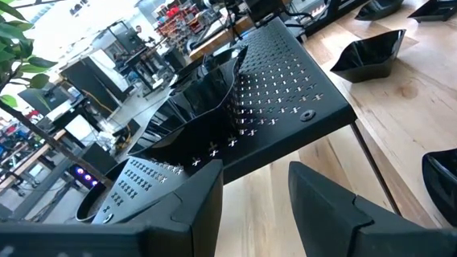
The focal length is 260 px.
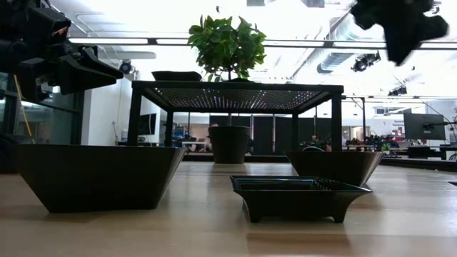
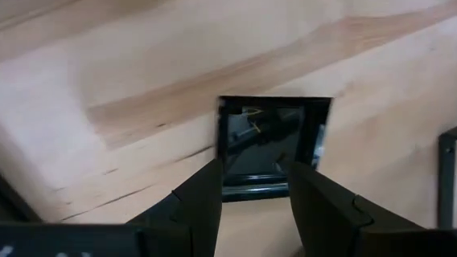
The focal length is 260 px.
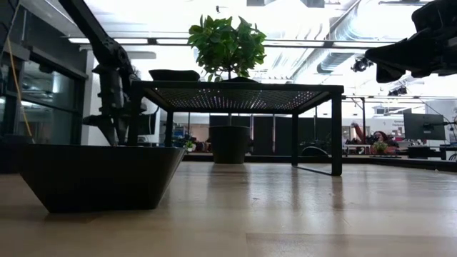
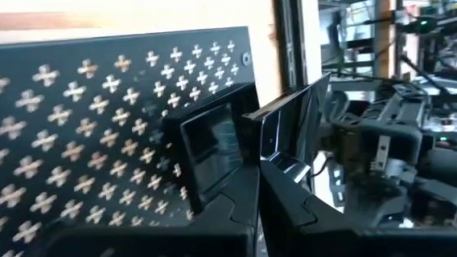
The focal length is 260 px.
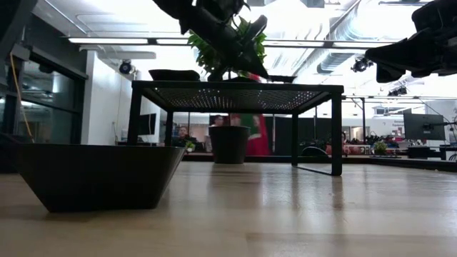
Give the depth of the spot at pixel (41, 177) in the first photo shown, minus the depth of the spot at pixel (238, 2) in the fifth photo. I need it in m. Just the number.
2.97
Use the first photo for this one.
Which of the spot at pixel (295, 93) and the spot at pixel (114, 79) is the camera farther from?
spot at pixel (114, 79)
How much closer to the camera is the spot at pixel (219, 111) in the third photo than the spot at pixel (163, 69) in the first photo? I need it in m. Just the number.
5.24
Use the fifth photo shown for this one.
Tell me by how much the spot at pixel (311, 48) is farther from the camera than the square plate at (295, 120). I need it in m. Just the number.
0.41
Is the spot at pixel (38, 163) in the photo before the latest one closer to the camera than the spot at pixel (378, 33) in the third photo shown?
Yes
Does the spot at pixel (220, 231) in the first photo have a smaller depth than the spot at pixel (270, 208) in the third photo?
No
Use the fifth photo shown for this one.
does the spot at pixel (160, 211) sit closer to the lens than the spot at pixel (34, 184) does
No
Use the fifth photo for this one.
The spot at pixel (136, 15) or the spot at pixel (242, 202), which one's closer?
spot at pixel (242, 202)
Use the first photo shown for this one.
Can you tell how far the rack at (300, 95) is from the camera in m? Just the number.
0.18
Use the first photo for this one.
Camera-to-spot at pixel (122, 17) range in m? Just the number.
4.53
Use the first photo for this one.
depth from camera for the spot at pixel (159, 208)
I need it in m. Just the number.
0.07
